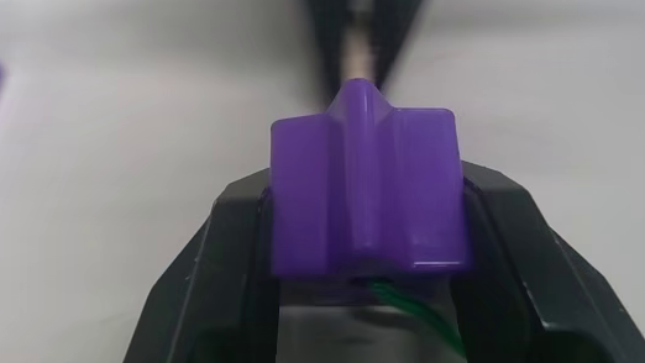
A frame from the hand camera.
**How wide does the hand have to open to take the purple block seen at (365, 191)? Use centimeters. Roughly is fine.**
3 cm

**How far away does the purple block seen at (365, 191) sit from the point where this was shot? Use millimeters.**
69 mm

